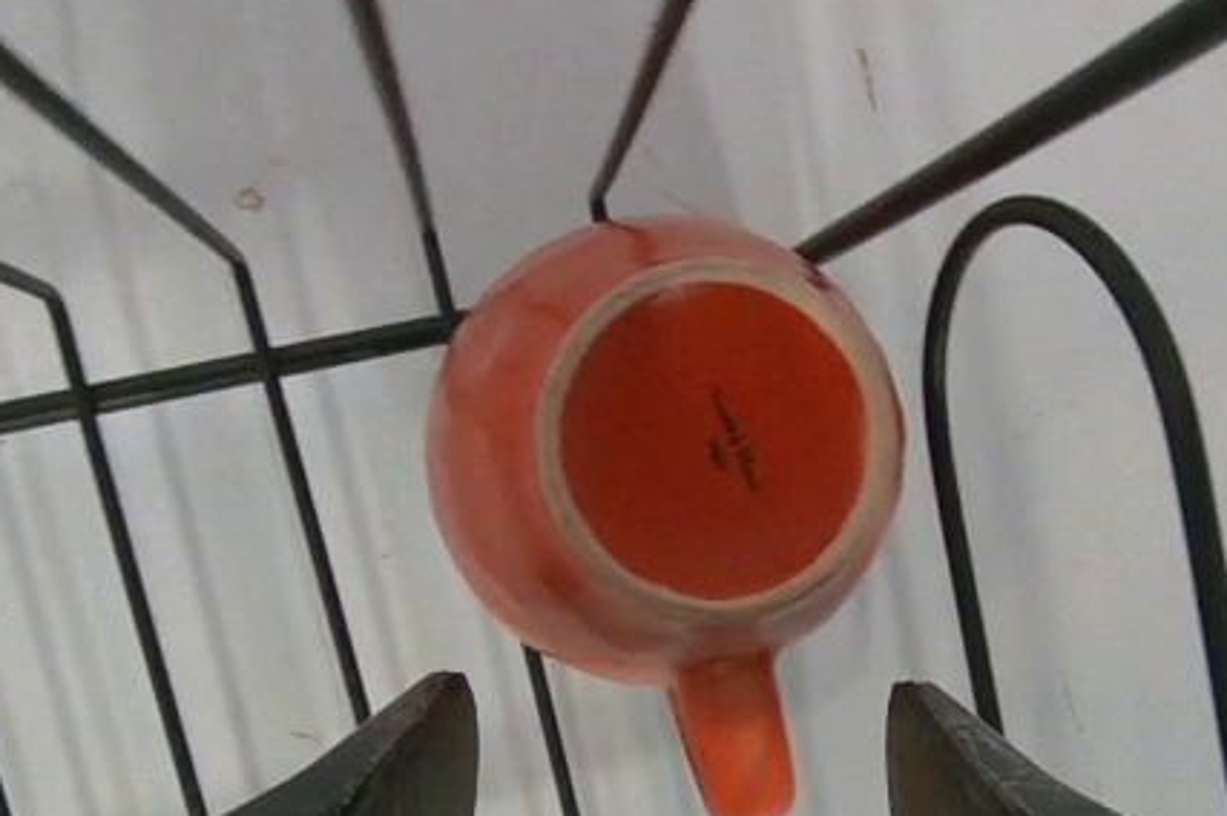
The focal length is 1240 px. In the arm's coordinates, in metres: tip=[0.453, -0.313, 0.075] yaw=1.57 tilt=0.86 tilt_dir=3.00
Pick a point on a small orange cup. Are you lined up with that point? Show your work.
Small orange cup: pixel (670, 455)
Going straight down, the gripper lands at: (669, 704)
Gap right in the picture ≈ -0.003 m
Gap up in the picture ≈ 0.029 m
Picture right, in the arm's axes = (cos(yaw), sin(yaw)) = (cos(1.57), sin(1.57)) = (0.001, 1.000)
Picture up, in the arm's axes = (-sin(yaw), cos(yaw)) = (-1.000, 0.001)
Move = gap right × picture right + gap up × picture up = -0.003 × (0.001, 1.000) + 0.029 × (-1.000, 0.001) = (-0.029, -0.003) m
New position = tip + move = (0.453, -0.313) + (-0.029, -0.003) = (0.424, -0.316) m
Length of the move = √((-0.029)² + (-0.003)²) = 0.029 m
Lined up (within 0.02 m)? 0.029 ≥ 0.02, so no
